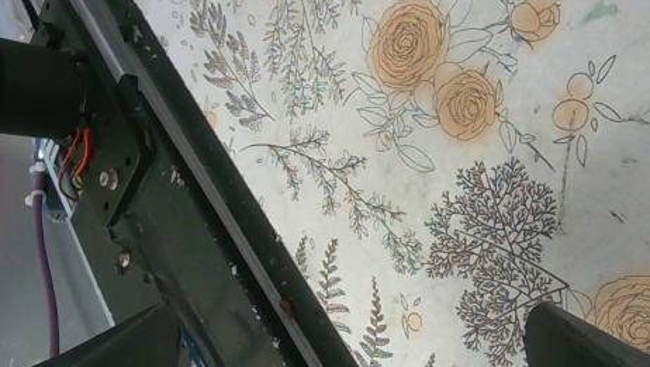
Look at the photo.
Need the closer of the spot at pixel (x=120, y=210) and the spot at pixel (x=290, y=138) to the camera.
the spot at pixel (x=290, y=138)
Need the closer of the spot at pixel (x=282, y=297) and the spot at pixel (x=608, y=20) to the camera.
the spot at pixel (x=608, y=20)
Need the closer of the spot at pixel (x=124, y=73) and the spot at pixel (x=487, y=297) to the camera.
the spot at pixel (x=487, y=297)
